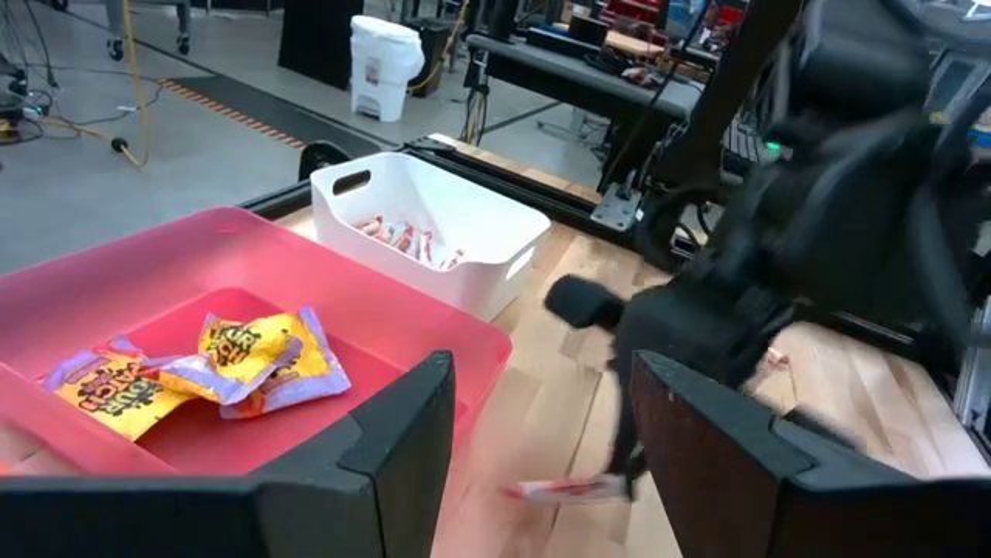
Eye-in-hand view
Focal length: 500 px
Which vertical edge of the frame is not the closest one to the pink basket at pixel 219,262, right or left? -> right
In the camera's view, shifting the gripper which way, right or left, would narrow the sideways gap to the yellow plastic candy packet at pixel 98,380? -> left
